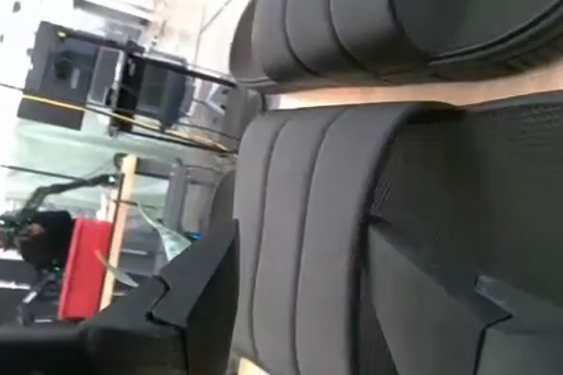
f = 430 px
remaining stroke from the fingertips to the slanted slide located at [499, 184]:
2.1 cm
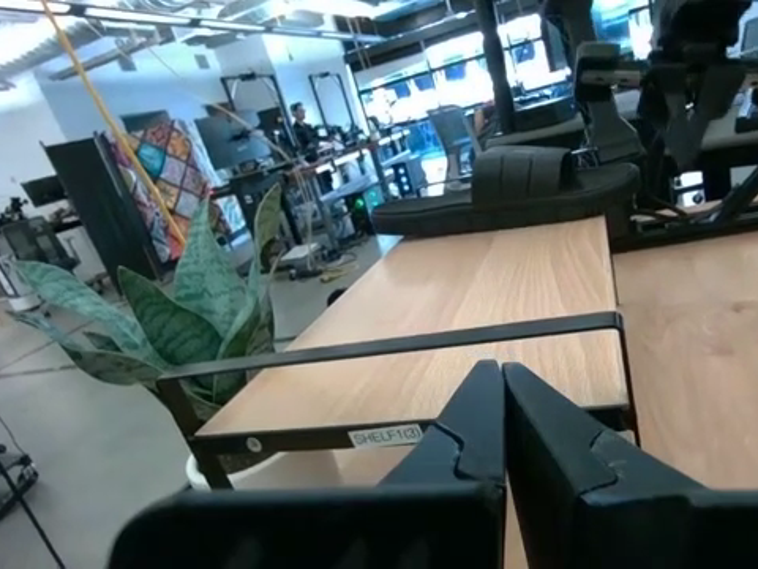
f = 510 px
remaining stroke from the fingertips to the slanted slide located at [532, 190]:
32.4 cm
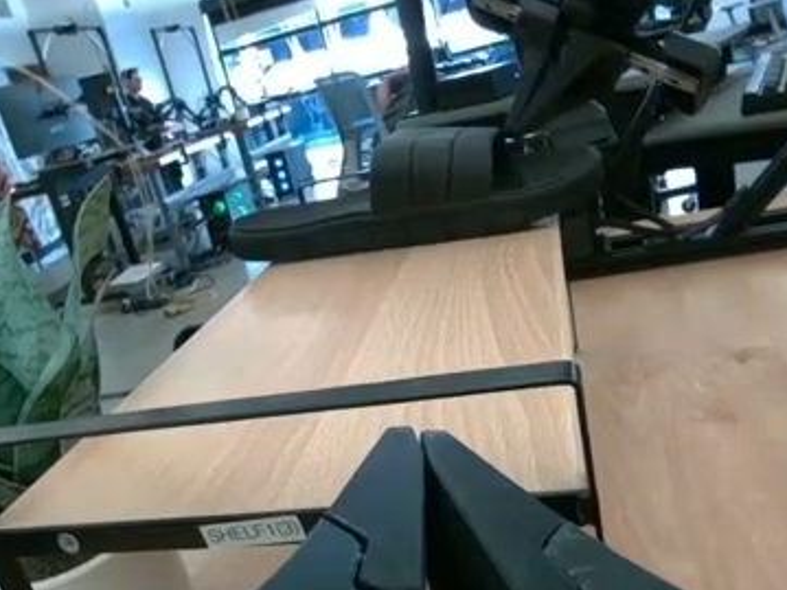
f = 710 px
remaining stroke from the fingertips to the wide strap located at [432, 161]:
33.6 cm
